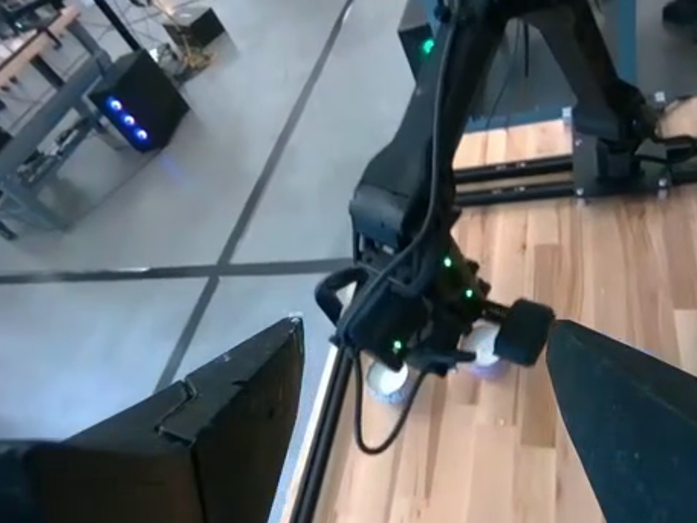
Is the distance from the camera to the point at (219,60) greater than the distance to the point at (32,280)? True or false?
True.
What's the distance to the point at (164,107) from the camera position in centimeters?
Somewhere near 369 cm.
What is the distance between the camera and the point at (37,384) in centimeters?
Roughly 251 cm.
Do you think the point at (289,277) or the point at (292,201) is closer to the camera?
The point at (289,277) is nearer.
